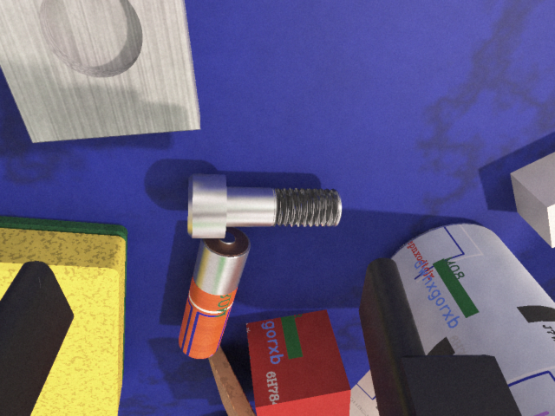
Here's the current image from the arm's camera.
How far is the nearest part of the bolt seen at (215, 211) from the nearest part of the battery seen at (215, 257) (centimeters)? 0.5cm
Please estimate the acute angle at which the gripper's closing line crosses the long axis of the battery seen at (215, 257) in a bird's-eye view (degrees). 74°
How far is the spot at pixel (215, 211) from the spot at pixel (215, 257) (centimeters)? 2.7cm
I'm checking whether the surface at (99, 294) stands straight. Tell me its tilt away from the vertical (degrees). 90°
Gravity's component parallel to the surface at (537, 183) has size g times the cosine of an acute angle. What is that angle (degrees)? 0°
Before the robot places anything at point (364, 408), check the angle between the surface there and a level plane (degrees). 49°
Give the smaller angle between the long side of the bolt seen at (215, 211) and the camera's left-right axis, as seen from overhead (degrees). 7°
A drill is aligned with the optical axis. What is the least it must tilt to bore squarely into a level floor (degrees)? 38°
